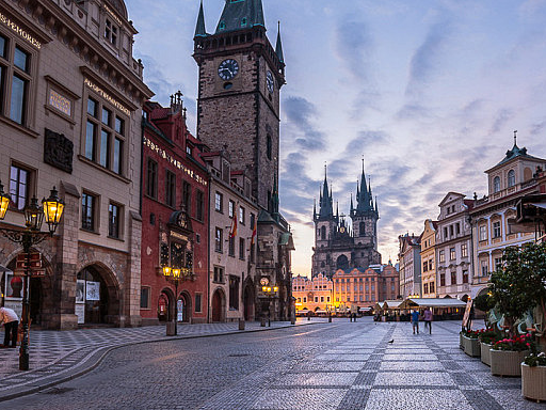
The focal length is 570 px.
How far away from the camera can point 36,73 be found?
24.5 metres

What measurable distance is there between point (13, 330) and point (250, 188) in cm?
4063

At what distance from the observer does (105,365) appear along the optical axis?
14032 mm

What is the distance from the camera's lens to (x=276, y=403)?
8438mm

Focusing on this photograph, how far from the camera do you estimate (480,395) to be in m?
8.68

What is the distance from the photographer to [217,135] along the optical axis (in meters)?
62.6

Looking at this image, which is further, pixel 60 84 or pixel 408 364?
pixel 60 84

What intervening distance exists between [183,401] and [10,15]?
64.6 ft

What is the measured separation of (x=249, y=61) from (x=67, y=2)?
3641cm

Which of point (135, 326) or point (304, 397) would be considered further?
point (135, 326)

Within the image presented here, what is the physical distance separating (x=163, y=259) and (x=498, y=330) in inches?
986

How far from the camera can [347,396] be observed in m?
8.93

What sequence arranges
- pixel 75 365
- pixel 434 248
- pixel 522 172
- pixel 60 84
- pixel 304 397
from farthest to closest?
pixel 434 248
pixel 522 172
pixel 60 84
pixel 75 365
pixel 304 397

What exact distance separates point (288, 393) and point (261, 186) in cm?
5129

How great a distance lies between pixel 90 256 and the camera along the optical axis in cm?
2770

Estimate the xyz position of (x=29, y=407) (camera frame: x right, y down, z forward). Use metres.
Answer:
(-3.59, 2.98, 8.58)

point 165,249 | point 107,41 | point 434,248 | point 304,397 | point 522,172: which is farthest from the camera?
point 434,248

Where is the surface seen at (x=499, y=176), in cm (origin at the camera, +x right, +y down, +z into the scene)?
(2079, -259, 5092)

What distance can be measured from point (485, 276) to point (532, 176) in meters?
11.6

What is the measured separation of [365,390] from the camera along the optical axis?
9.59 meters

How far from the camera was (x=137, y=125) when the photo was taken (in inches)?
1309

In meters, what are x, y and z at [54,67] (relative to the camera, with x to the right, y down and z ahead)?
(-9.78, -6.17, 25.98)

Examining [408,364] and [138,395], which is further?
[408,364]
